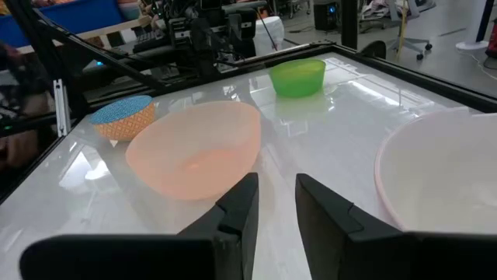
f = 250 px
1. From the camera, how far is the white bowl at (453, 198)? Reply in plain English.
It's roughly 0.199 meters from the lens.
2. How wide does the hand have to open to take the green bowl at (300, 85)? Reply in plain English.
Something like 0.110 meters.
